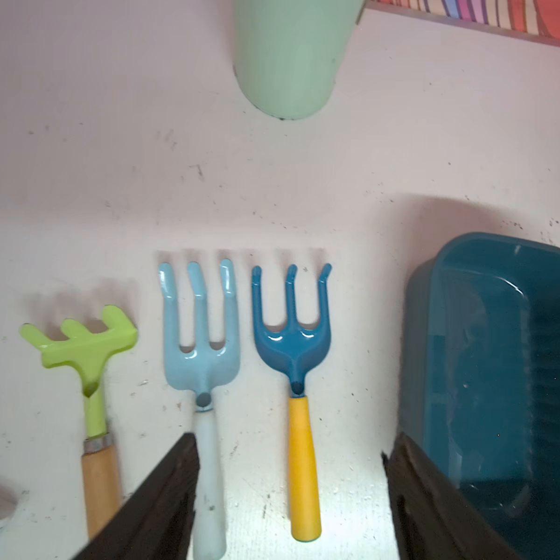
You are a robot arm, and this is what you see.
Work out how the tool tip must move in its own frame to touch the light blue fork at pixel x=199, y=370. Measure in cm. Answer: Using the gripper's own axes, the move from the fingertips to the light blue fork at pixel x=199, y=370 is 7.8 centimeters to the left, 9.8 centimeters down and 14.0 centimeters forward.
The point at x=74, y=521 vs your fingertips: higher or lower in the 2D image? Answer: In the 2D image, the point at x=74, y=521 appears lower than the fingertips.
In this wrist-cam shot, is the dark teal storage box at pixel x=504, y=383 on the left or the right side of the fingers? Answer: That's right.
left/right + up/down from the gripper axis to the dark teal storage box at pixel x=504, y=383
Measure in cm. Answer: Go 21.2 centimeters to the right and 14.4 centimeters down.
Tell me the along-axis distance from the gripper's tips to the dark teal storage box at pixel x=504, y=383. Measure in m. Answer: Approx. 0.171 meters.
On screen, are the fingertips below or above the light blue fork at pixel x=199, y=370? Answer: The fingertips appear below the light blue fork at pixel x=199, y=370 in the camera image.
